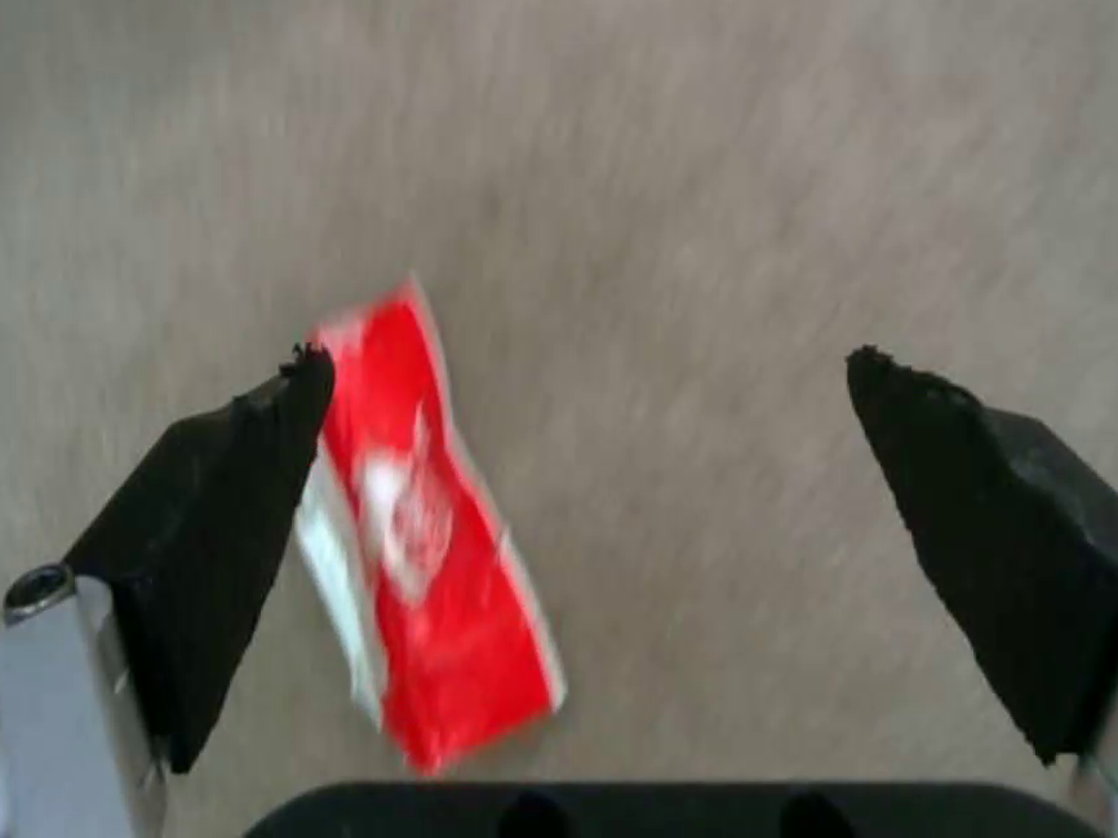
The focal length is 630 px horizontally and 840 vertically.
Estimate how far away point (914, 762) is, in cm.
32.1
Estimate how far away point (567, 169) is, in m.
0.367
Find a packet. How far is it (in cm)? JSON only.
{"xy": [430, 541], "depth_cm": 27.4}
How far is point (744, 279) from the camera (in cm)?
36.7
